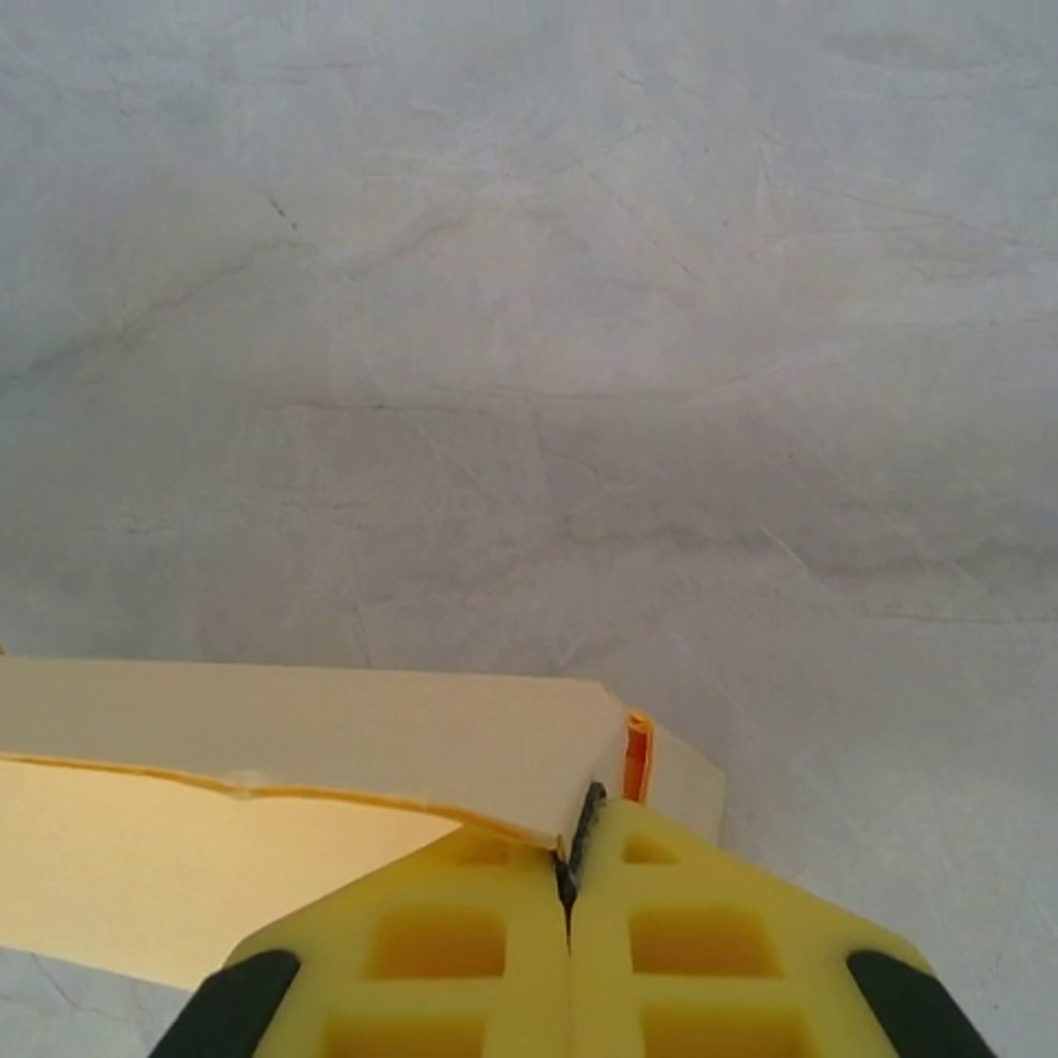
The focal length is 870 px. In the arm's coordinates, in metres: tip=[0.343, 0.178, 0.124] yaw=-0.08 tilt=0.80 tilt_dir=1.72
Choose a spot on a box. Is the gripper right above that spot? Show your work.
Box: pixel (239, 761)
Going straight down, the gripper lands at: (686, 836)
Gap right in the picture ≈ -0.041 m
Gap up in the picture ≈ 0.011 m
Picture right, in the arm's axes = (cos(yaw), sin(yaw)) = (cos(-0.08), sin(-0.08)) = (0.997, -0.080)
Picture up, in the arm's axes = (-sin(yaw), cos(yaw)) = (0.080, 0.997)
Move = gap right × picture right + gap up × picture up = -0.041 × (0.997, -0.080) + 0.011 × (0.080, 0.997) = (-0.040, 0.014) m
Target = tip + move = (0.343, 0.178) + (-0.040, 0.014) = (0.303, 0.192) m
Distance to move = √((-0.040)² + 0.014²) = 0.042 m
Lined up (within 0.02 m)? 0.042 ≥ 0.02, so no
